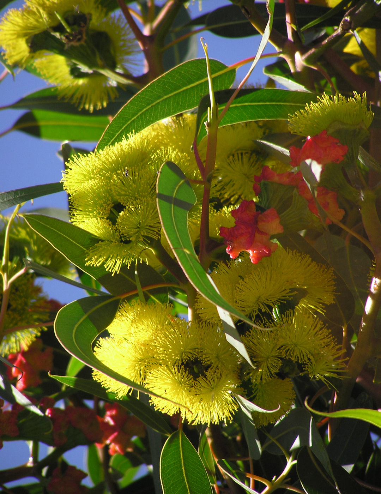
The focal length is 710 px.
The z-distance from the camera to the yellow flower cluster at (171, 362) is 476 millimetres.
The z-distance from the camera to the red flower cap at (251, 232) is 469 millimetres.
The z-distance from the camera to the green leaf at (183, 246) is 422 millimetres.
